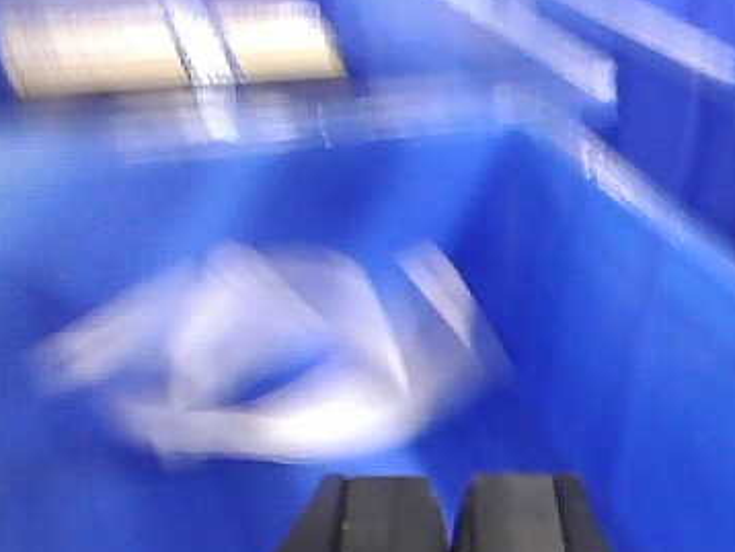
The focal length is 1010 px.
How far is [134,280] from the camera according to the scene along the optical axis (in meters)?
0.530

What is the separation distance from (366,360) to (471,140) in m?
0.135

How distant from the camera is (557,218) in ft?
1.700

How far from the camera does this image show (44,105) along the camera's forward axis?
30.81 inches

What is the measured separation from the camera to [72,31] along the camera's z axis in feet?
2.819

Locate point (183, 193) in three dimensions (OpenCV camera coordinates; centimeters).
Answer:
(-9.3, -4.2, 51.9)

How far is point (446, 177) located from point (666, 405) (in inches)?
7.49

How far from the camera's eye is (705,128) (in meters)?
0.655

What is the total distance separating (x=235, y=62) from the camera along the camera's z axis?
84.4 cm

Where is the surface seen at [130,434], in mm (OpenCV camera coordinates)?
(-119, 79, 522)

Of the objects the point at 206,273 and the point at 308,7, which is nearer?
the point at 206,273

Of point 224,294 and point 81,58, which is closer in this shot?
point 224,294

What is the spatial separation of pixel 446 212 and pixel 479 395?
10.7 centimetres

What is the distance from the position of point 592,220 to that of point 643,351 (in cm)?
7.1

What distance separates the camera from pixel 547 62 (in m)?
0.626

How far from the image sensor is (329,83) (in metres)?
0.860

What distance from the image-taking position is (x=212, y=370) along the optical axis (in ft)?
1.752

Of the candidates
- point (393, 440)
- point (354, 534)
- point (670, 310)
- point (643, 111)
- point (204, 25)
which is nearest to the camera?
point (354, 534)

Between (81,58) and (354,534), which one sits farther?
(81,58)

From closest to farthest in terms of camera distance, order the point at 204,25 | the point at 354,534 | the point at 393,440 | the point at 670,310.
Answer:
1. the point at 354,534
2. the point at 670,310
3. the point at 393,440
4. the point at 204,25

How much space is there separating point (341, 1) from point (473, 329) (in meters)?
0.451

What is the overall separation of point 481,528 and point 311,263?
470 millimetres

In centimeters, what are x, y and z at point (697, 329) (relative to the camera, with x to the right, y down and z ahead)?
(13.7, 2.2, 41.7)
